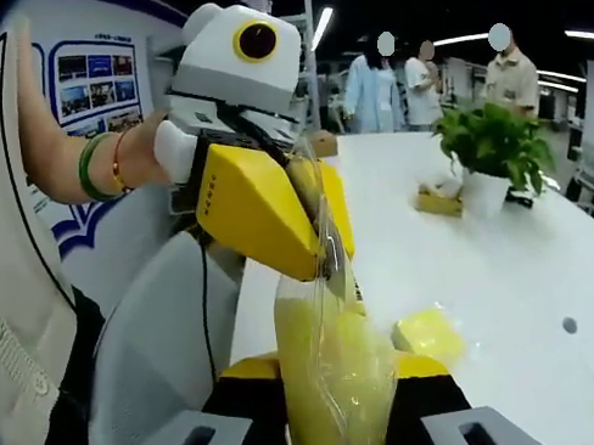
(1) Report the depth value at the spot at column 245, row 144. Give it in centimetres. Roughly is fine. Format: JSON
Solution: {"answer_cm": 9}
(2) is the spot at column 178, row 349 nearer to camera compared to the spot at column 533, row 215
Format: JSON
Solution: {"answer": true}
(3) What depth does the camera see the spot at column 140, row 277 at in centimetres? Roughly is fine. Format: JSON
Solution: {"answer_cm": 34}
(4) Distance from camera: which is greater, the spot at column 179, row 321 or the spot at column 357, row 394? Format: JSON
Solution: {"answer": "spot at column 179, row 321"}
